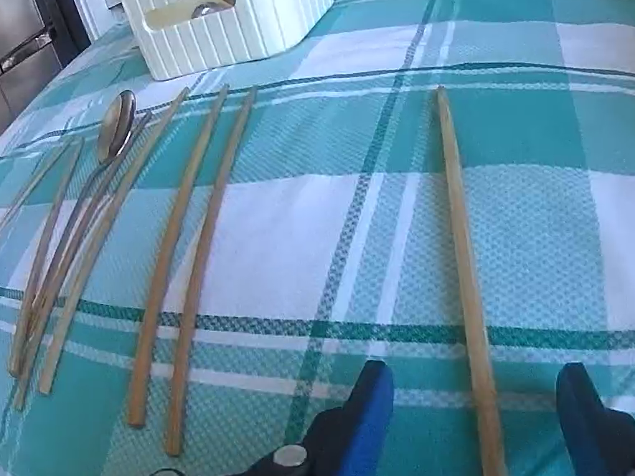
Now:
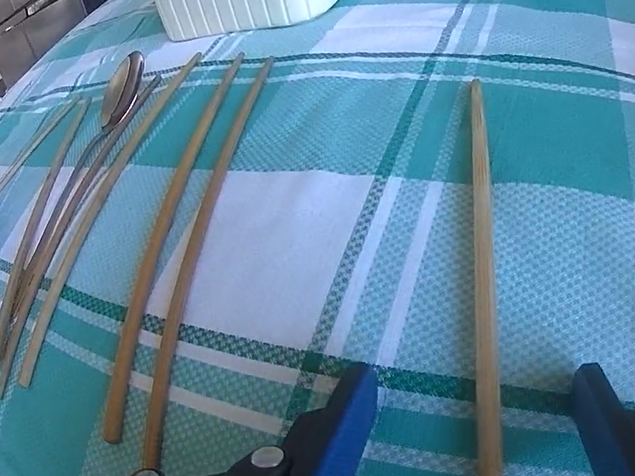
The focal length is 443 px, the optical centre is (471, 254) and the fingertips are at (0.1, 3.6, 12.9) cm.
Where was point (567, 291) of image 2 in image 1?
[536, 246]
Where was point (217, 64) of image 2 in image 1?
[204, 97]
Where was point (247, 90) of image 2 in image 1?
[236, 116]
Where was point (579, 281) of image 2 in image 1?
[546, 237]
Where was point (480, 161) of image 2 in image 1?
[451, 152]
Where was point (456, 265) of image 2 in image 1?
[438, 237]
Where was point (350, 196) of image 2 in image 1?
[340, 192]
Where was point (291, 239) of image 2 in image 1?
[290, 233]
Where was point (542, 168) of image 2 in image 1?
[505, 151]
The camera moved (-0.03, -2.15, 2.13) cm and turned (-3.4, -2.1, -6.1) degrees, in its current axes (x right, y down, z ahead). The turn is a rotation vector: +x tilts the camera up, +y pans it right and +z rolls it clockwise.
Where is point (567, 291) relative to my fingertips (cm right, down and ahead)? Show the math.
Same point in image 1: (536, 246)
Lens distortion: small
With the camera's turn undone = (536, 246) rotated by (3.4, 2.1, 6.1) degrees = (555, 227)
Disparity in y = 227 − 291 = -64 px
Pixels from centre = 227 − 254 = -27 px
Depth = (focal length × move down − pixels from centre × move ahead) / disparity = (443 × (-2.15) − (-27) × 2.13) / (-64) = (-952.45 − (-57.51)) / (-64) = -894.94 / (-64) = 14.0 cm
Right of the camera = (x − centre x) × depth / focal length = (567 − 471) × 14.0 / 443 = 3.0 cm
Down from the camera = (y − centre y) × depth / focal length = (291 − 254) × 14.0 / 443 = 1.2 cm
Offset = (right, down, depth) − fingertips = (3.0, 1.2, 14.0) − (0.1, 3.6, 12.9) = (2.9, -2.4, 1.1) cm
Between the fingers? no
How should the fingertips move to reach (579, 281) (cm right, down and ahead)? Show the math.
Same point in image 1: (546, 237)
Lens distortion: small
With the camera's turn undone = (546, 237) rotated by (3.4, 2.1, 6.1) degrees = (566, 219)
Disparity in y = 219 − 281 = -62 px
Pixels from centre = 219 − 254 = -35 px
Depth = (focal length × move down − pixels from centre × move ahead) / disparity = (443 × (-2.15) − (-35) × 2.13) / (-62) = (-952.45 − (-74.55)) / (-62) = -877.9 / (-62) = 14.2 cm
Right of the camera = (x − centre x) × depth / focal length = (579 − 471) × 14.2 / 443 = 3.5 cm
Down from the camera = (y − centre y) × depth / focal length = (281 − 254) × 14.2 / 443 = 0.9 cm
Offset = (right, down, depth) − fingertips = (3.5, 0.9, 14.2) − (0.1, 3.6, 12.9) = (3.4, -2.7, 1.3) cm
Between the fingers? no
